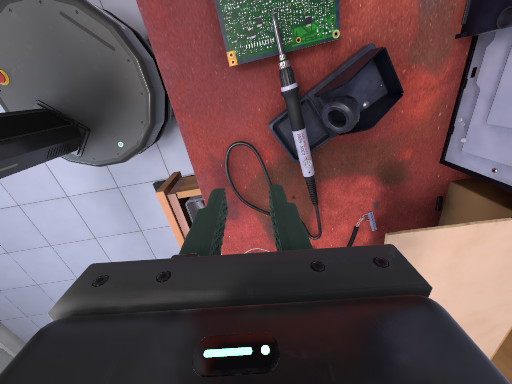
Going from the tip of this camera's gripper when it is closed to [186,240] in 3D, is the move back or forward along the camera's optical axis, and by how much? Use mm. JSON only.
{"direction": "back", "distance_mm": 59}

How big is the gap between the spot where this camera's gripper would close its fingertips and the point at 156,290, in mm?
106

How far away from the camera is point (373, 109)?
26.8 centimetres

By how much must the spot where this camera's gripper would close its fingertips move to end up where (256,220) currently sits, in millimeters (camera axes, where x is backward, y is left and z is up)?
(-222, -7, -48)

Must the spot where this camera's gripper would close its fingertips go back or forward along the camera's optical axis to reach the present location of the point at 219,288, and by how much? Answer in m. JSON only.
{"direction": "back", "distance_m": 0.100}

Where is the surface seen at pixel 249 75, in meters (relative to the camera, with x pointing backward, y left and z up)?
(-0.281, 0.009, 0.155)

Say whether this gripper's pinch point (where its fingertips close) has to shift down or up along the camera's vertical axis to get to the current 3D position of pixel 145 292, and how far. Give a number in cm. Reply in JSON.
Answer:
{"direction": "down", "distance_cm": 2.6}

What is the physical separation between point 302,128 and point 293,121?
15 millimetres

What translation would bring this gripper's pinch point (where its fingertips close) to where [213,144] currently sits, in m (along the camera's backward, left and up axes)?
(-0.157, 0.059, 0.077)

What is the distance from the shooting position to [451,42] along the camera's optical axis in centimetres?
26.9

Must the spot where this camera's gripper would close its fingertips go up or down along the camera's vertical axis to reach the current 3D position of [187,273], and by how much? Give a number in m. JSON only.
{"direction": "down", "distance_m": 0.022}

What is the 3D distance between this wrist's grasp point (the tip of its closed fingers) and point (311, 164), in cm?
16.4

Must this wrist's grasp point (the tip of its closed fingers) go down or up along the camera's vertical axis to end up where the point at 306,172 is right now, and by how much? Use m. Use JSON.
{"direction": "up", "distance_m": 0.033}

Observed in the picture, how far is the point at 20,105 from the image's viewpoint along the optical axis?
744 millimetres

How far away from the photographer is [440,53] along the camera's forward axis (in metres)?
0.274

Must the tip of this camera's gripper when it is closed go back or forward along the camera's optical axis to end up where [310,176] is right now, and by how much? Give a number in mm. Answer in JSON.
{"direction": "forward", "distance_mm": 145}

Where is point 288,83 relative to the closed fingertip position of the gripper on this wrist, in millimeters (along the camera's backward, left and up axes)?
(-89, -45, 135)

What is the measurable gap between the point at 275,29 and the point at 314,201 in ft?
0.757

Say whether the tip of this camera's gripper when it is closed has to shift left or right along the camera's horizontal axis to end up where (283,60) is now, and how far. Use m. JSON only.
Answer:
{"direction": "right", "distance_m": 0.038}
